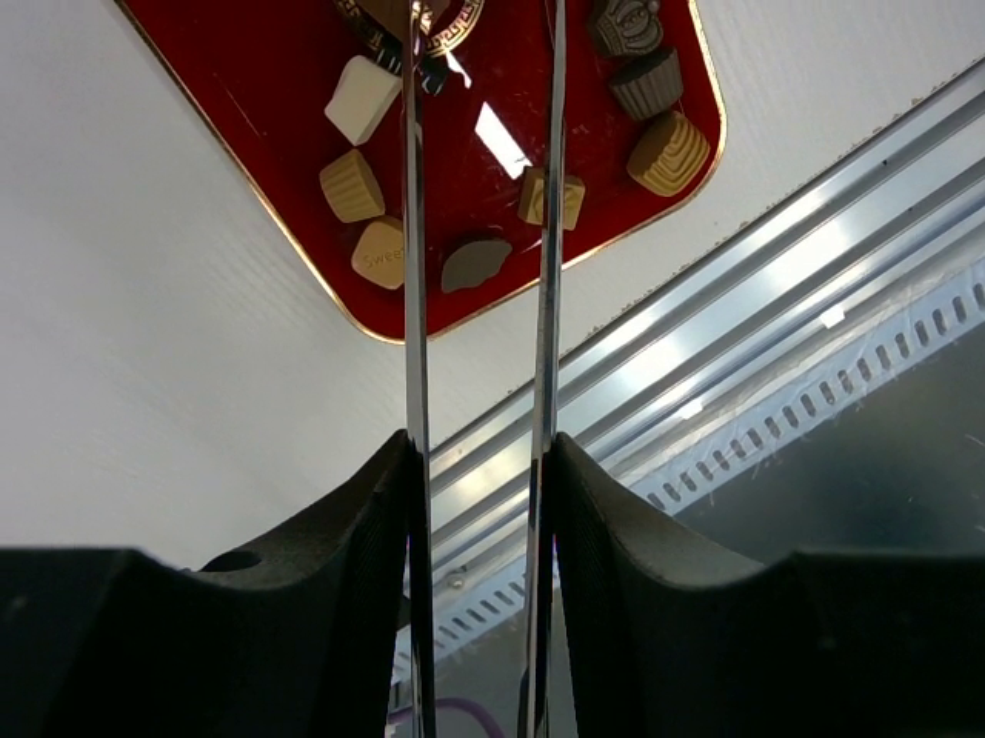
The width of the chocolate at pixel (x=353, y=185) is 2.0cm.
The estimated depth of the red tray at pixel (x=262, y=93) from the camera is 21.8cm.
